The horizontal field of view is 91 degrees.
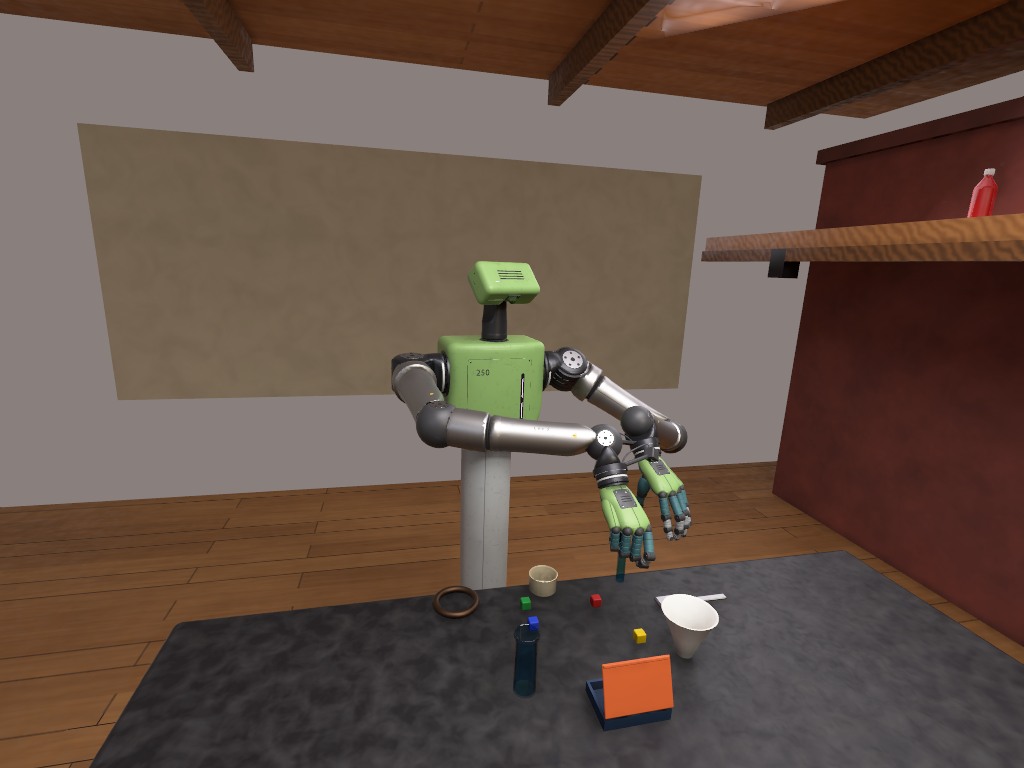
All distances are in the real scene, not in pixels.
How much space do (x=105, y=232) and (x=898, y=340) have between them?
21.756 feet

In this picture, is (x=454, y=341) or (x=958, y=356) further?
(x=958, y=356)

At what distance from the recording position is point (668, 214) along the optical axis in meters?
6.229

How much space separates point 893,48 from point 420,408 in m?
3.230

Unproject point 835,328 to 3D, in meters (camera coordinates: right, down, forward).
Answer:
(1.985, -0.340, 3.092)

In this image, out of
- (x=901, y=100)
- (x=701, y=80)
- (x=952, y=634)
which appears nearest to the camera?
(x=952, y=634)

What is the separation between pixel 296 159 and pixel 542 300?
9.999 ft

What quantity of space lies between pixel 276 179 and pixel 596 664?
560.7 centimetres

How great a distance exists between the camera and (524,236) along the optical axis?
5902 mm

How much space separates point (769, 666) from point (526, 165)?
5606mm

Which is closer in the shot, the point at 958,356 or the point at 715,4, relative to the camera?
the point at 715,4

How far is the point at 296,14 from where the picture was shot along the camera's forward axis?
2.483 m

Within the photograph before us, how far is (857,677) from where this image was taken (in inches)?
40.37

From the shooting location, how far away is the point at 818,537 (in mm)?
3045

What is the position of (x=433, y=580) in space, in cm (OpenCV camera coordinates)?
(-38.9, 97.4, 249.9)

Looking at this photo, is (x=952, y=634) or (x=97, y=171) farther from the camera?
(x=97, y=171)

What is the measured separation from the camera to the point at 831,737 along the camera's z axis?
88.9 cm

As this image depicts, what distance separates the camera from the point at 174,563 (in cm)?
256.2

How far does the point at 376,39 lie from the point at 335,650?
9.745ft

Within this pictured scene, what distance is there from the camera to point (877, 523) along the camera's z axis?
284.3 centimetres

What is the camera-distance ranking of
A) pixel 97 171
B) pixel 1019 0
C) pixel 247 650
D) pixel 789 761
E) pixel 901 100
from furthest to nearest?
pixel 97 171
pixel 901 100
pixel 1019 0
pixel 247 650
pixel 789 761

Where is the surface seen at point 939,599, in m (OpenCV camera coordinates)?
(2.114, 1.066, 2.492)

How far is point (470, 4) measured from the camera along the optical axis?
2.328 meters
